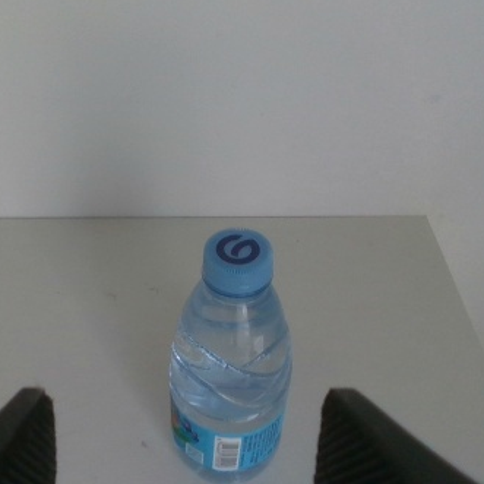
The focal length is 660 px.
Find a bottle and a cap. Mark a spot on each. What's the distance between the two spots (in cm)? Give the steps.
Bottle: at (230, 364), depth ≈ 33.1 cm
Cap: at (239, 253), depth ≈ 30.7 cm
Offset in the image plane ≈ 5.6 cm
Depth offset = 33.1 - 30.7 = 2.4 cm
Distance = √(offset in the image plane² + depth offset²) = √(5.6² + 2.4²) = 6.1 cm
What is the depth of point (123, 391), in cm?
43.8
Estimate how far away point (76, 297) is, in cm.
49.9
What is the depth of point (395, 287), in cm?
50.1
